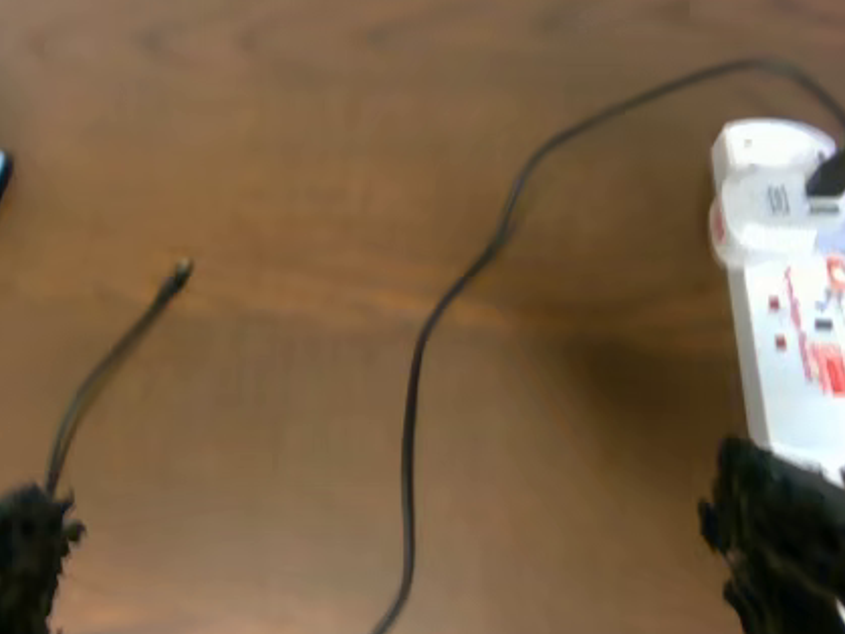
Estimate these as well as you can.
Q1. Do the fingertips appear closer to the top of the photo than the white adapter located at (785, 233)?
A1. no

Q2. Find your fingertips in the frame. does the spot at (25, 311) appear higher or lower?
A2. higher

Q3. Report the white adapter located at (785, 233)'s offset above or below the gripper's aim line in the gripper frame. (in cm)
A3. 4.4 down

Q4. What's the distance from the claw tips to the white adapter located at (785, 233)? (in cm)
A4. 32.7

